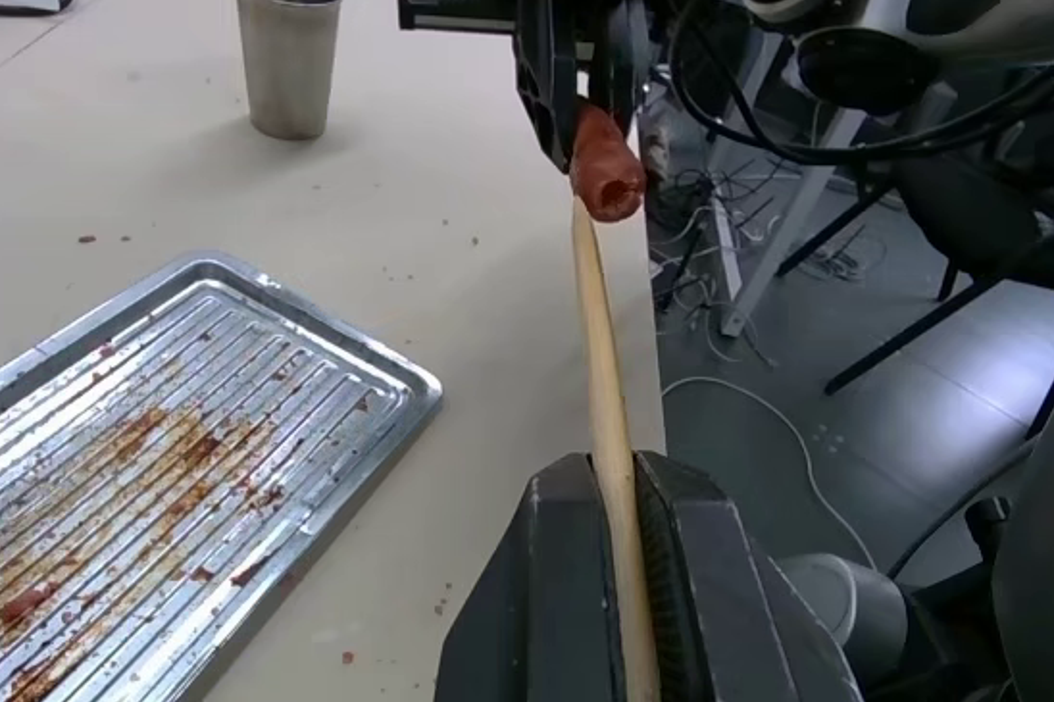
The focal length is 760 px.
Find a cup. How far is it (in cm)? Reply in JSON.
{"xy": [285, 4], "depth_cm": 40.4}
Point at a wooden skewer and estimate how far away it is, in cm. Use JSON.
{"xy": [610, 441], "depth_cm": 10.0}
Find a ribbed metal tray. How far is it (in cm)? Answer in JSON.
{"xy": [158, 466], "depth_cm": 27.4}
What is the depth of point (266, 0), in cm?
40.3
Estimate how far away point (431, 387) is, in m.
0.332
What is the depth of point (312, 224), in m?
0.402
